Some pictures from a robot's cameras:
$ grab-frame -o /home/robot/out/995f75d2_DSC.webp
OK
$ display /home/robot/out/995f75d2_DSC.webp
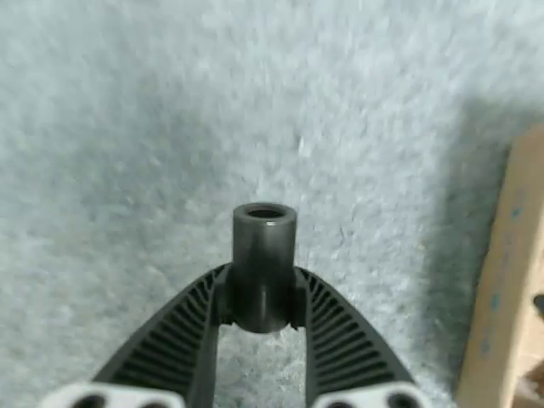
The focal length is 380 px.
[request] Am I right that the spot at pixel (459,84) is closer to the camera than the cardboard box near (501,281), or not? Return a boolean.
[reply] False
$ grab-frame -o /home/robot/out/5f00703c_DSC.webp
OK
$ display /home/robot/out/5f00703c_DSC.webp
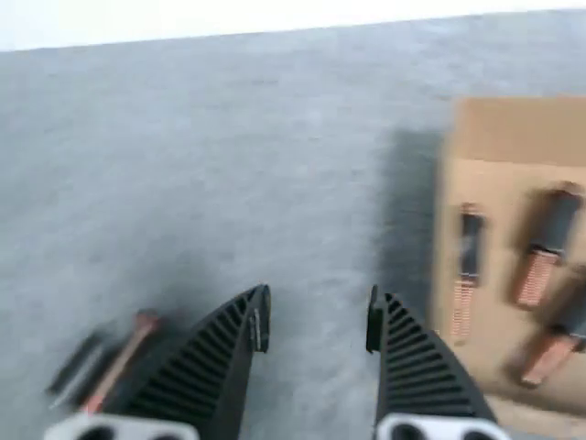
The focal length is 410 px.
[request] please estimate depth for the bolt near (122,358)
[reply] Approx. 8.2 inches
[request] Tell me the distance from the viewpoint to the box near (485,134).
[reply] Approx. 9.2 inches
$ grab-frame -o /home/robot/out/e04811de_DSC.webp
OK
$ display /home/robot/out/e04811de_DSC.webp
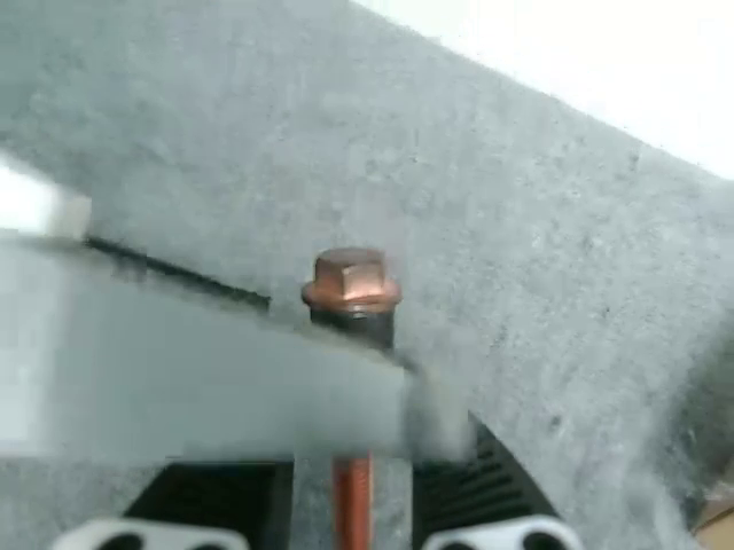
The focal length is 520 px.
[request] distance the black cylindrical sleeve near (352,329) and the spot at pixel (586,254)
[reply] Approx. 9.6 inches
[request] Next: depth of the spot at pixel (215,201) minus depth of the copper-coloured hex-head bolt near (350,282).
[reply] Approx. 7.6 inches
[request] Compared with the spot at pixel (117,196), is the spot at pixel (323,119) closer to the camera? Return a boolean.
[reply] False
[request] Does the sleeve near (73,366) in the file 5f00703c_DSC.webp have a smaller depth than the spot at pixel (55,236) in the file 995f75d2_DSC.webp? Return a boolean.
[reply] True
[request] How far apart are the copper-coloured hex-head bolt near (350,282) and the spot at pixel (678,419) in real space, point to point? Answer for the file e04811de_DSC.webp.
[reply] Approx. 8.1 inches
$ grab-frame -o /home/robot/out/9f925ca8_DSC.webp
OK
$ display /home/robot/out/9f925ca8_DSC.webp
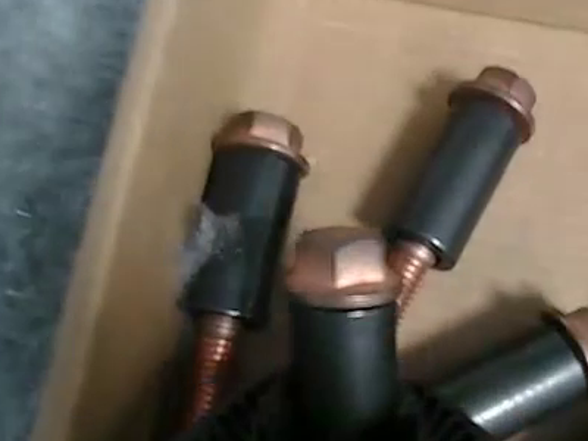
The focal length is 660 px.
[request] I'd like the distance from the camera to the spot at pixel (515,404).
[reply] Approx. 4.8 inches
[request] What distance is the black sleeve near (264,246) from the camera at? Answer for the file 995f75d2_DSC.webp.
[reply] Approx. 4.0 inches
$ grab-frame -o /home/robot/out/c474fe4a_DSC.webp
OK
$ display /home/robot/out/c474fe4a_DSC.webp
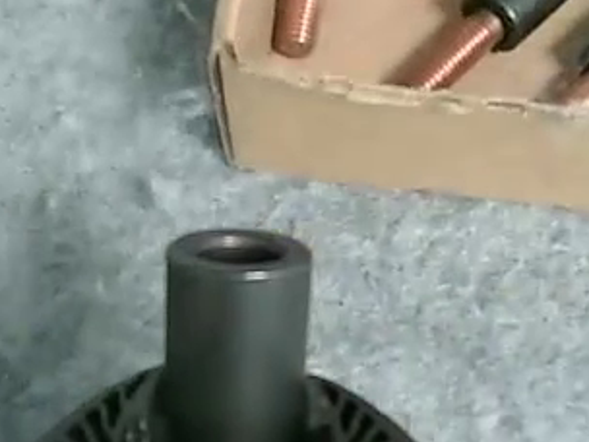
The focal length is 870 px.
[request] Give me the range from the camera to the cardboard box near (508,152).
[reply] Approx. 6.9 inches
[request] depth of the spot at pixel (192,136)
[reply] Approx. 8.1 inches
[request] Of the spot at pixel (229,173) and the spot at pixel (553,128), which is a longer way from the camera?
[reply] The spot at pixel (229,173)
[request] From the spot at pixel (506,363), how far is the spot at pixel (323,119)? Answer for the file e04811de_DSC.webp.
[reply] Approx. 8.5 inches
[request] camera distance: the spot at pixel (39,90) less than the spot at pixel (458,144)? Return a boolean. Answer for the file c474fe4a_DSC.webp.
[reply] False
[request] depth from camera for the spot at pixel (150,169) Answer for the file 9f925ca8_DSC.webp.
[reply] Approx. 4.3 inches
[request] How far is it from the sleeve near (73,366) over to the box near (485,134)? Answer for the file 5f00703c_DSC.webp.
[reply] Approx. 9.9 inches
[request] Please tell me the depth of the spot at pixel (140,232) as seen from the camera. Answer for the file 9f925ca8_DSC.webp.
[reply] Approx. 4.3 inches
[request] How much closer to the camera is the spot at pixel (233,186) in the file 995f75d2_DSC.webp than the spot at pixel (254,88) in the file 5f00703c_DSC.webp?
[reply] 3.4 inches
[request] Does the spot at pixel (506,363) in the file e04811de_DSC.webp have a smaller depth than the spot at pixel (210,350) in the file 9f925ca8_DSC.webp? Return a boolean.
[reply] False
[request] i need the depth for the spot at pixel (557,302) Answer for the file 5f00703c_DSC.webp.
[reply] Approx. 7.9 inches
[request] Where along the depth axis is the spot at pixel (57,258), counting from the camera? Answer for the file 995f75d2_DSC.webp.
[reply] Approx. 9.8 inches
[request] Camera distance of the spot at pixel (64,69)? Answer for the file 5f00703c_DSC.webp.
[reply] Approx. 14.9 inches
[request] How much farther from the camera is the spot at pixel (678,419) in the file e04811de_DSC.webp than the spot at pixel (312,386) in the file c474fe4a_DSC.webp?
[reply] 4.4 inches
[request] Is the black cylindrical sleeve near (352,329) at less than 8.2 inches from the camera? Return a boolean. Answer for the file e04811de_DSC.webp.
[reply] True
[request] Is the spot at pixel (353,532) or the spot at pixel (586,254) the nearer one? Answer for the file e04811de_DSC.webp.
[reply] The spot at pixel (353,532)
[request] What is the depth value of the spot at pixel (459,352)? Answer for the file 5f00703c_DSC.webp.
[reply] Approx. 7.7 inches
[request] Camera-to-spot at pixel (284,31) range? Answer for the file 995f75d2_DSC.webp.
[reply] Approx. 9.6 inches
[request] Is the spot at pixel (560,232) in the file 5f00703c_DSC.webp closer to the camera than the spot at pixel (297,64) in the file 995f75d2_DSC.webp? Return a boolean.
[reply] True
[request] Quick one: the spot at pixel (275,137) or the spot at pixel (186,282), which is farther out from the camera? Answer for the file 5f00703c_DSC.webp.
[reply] The spot at pixel (275,137)
